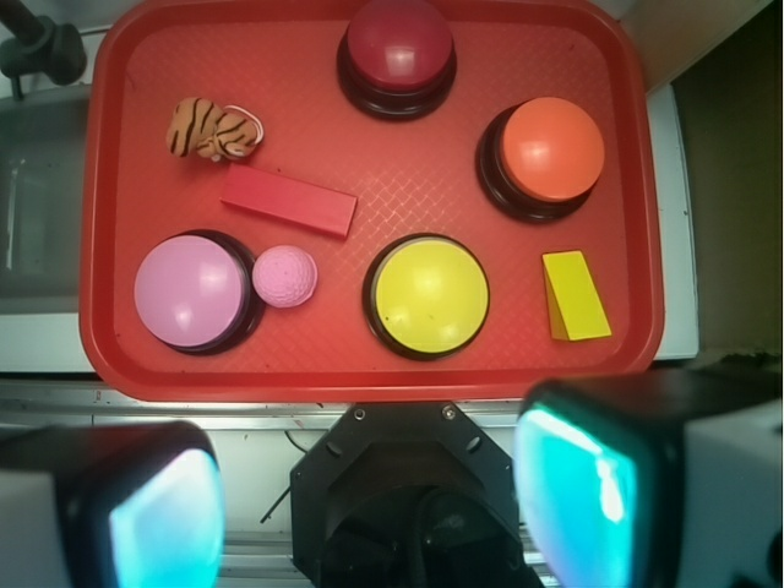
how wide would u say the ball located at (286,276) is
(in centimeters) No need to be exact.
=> 4 centimeters
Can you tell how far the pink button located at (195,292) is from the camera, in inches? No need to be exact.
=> 10 inches
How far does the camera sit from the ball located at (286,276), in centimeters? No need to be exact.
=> 24 centimeters
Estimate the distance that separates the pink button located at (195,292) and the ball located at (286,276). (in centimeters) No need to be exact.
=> 6 centimeters
